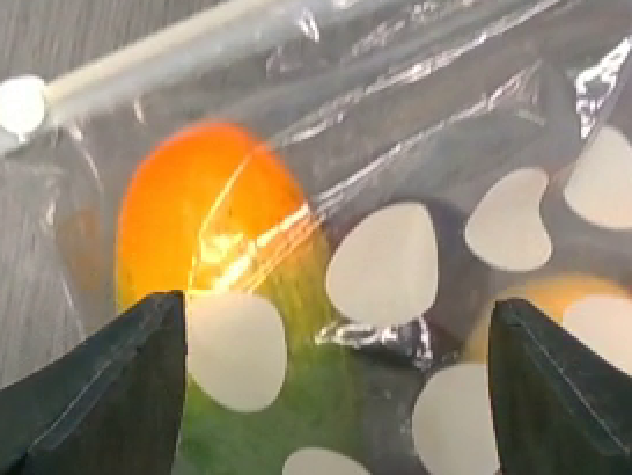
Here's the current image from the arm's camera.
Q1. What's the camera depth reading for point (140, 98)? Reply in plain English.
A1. That's 26 cm.

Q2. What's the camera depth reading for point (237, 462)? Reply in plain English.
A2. That's 22 cm.

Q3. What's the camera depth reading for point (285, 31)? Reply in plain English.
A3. That's 23 cm.

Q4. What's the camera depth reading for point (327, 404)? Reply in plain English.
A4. That's 20 cm.

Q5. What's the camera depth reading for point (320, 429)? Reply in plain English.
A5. That's 20 cm.

